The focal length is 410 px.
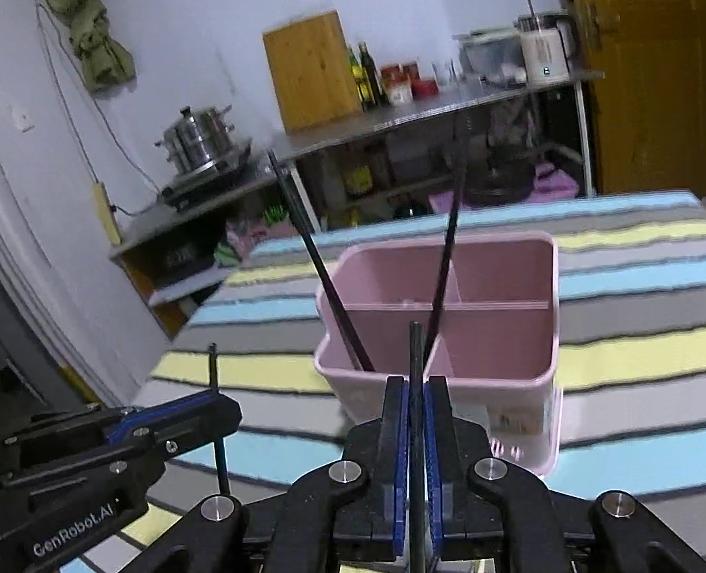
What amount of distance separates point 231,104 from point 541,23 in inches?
45.57

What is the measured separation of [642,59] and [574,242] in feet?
4.45

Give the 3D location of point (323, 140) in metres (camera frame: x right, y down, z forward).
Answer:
(-0.102, -0.452, 1.228)

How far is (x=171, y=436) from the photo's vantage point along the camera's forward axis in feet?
0.47

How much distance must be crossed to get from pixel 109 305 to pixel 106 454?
4.528ft

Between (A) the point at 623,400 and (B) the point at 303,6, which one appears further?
(B) the point at 303,6

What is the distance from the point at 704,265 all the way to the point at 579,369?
19.9 cm

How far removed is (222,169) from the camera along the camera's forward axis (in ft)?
4.11

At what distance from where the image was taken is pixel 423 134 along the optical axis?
1.53 m

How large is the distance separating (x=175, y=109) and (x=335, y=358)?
5.401ft

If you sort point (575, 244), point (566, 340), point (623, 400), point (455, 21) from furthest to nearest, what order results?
point (455, 21) → point (575, 244) → point (566, 340) → point (623, 400)

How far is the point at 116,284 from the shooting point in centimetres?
131.3

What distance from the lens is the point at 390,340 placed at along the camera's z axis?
0.27 metres

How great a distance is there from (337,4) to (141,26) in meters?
0.84

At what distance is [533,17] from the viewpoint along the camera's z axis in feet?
3.32

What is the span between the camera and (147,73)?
1412 mm

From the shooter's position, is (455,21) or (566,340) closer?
(566,340)

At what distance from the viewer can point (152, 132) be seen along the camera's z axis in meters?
1.54

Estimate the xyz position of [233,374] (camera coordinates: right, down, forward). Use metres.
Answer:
(-0.140, 0.101, 0.454)

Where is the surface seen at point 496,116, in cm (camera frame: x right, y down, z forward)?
(55.1, -67.9, 145.9)

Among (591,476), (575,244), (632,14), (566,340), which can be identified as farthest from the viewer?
(632,14)

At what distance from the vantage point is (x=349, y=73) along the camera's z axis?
1418mm

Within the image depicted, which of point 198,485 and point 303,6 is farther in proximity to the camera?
point 303,6
